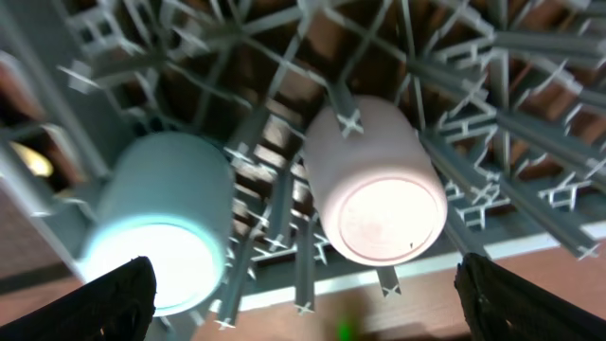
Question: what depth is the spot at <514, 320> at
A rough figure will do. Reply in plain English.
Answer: Approximately 0.07 metres.

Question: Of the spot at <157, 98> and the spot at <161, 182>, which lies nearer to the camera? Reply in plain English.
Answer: It looks like the spot at <161, 182> is nearer.

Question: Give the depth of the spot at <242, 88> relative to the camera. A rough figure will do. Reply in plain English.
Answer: Around 0.21 metres.

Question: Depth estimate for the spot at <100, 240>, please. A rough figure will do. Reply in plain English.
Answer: I'd say 0.12 metres.

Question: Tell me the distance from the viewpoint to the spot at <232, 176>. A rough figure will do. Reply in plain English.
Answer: Maybe 0.19 metres.

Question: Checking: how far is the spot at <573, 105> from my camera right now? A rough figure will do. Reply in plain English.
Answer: I'd estimate 0.21 metres.

